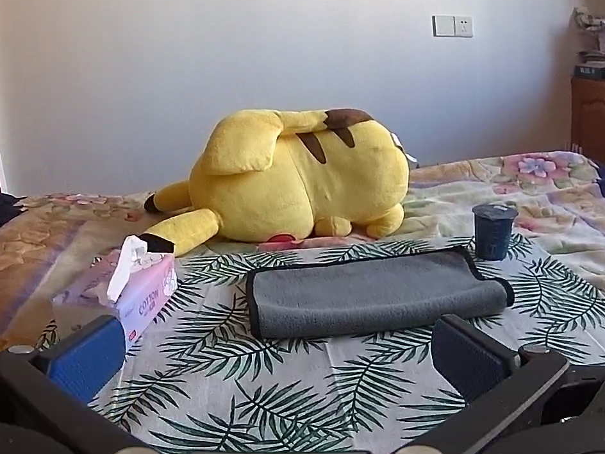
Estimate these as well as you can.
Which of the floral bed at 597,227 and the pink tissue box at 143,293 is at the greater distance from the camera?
The floral bed.
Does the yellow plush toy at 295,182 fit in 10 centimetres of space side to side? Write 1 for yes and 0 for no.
0
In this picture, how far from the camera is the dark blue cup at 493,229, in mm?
617 millimetres.
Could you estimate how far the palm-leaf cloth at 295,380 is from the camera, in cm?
40.9 centimetres.
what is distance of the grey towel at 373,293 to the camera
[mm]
542 millimetres.
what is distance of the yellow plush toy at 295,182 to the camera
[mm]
796 millimetres.
